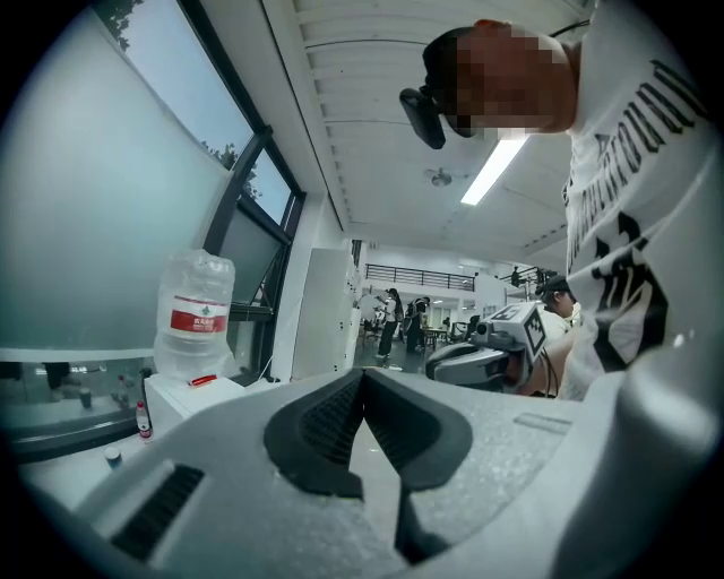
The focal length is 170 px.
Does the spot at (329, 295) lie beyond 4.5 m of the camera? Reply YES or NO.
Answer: NO
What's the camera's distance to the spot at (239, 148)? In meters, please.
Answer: 1.060 m
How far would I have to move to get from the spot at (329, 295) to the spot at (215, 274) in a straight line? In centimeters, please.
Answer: 152.3 cm
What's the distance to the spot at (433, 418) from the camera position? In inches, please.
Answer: 2.1 in
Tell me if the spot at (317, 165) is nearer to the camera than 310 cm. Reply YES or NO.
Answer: YES
